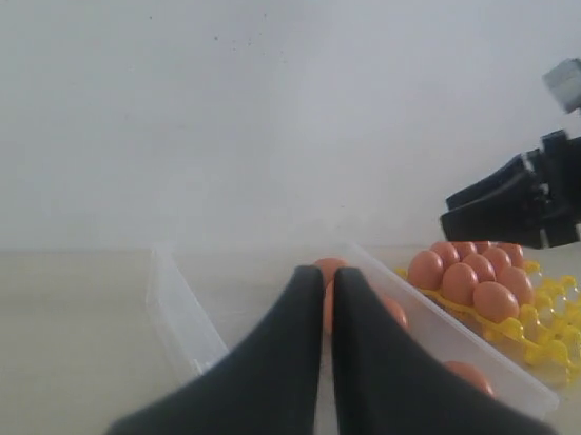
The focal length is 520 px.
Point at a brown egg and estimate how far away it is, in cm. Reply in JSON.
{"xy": [496, 302], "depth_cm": 59.5}
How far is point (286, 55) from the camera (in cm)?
62.3
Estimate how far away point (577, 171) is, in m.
0.377
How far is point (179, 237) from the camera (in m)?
0.666
